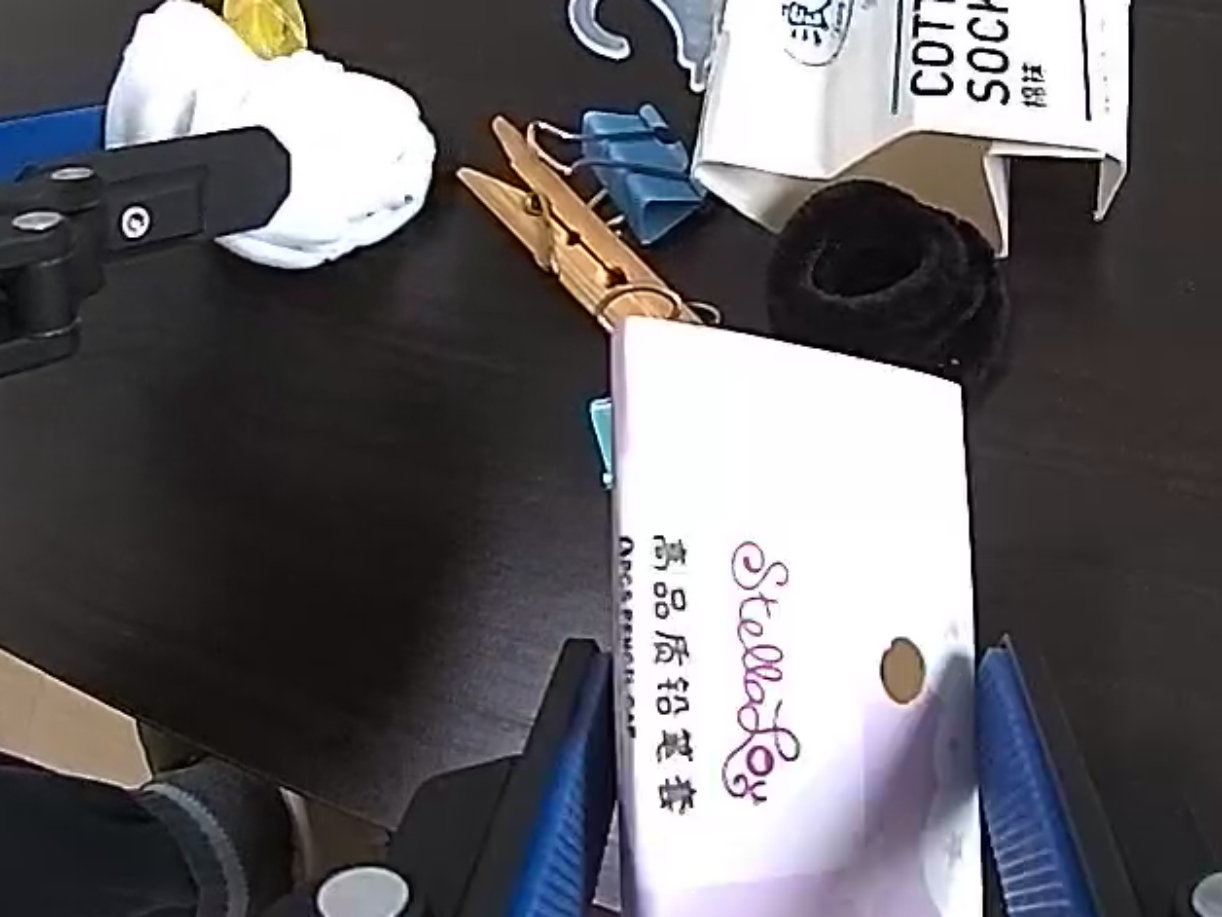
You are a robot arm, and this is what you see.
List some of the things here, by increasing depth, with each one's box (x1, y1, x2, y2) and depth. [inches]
- black fuzzy hair tie: [767, 179, 1006, 393]; 7.3 in
- wooden clothespin: [457, 117, 702, 329]; 7.9 in
- blue binder clip: [545, 105, 706, 245]; 8.1 in

